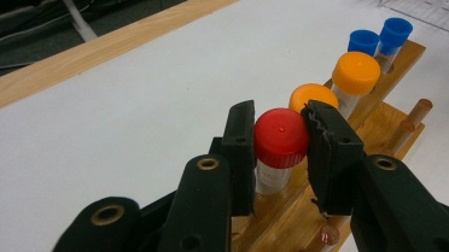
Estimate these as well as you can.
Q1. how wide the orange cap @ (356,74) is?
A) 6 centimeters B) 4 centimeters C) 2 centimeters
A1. C)

